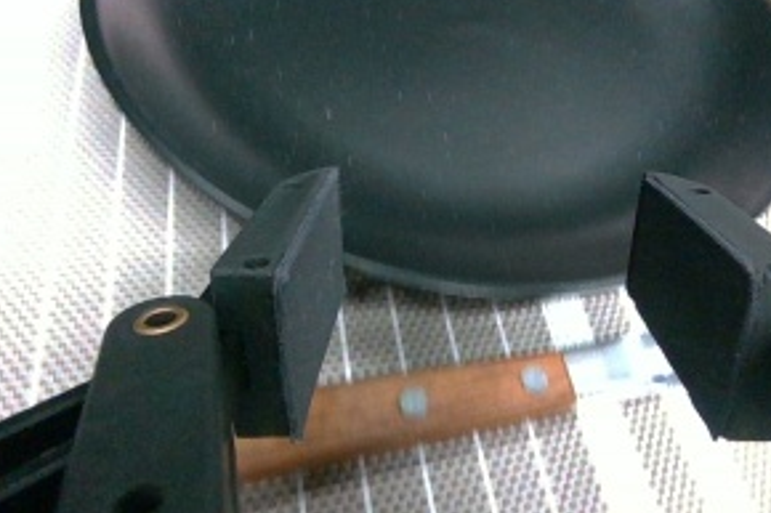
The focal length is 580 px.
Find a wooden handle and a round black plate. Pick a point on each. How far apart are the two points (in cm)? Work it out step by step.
Wooden handle: at (479, 397), depth ≈ 12.1 cm
Round black plate: at (501, 43), depth ≈ 19.1 cm
Difference in the image plane ≈ 9.4 cm
Depth difference = 19.1 - 12.1 = 7.0 cm
Total distance = √(difference in the image plane² + depth difference²) = √(9.4² + 7.0²) = 11.7 cm
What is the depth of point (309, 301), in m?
0.08
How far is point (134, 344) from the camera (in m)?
0.06
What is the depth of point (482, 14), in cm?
19.8
